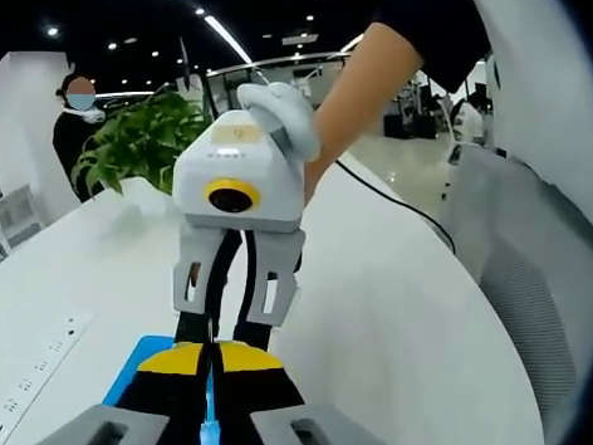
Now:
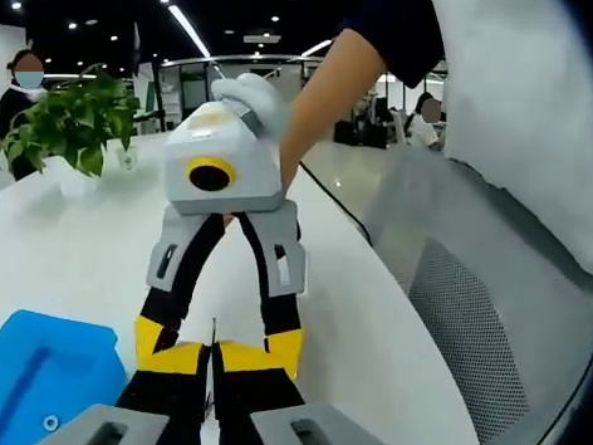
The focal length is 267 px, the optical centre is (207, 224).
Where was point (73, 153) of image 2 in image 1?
[156, 174]
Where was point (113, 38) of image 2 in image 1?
[155, 53]
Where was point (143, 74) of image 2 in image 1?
[194, 87]
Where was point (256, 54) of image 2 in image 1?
[297, 55]
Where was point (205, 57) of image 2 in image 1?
[247, 63]
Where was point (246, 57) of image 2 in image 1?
[287, 59]
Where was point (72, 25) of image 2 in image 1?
[112, 45]
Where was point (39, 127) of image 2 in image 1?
[115, 150]
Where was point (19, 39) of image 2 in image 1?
[61, 64]
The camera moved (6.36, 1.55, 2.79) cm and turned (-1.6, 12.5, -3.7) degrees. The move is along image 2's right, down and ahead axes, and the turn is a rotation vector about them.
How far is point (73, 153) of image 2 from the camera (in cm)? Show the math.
In image 1: (156, 174)
Lens distortion: too large to triangulate
Depth ≈ 53.9 cm
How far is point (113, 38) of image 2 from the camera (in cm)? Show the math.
In image 1: (155, 53)
Lens distortion: too large to triangulate
Depth ≈ 390.4 cm
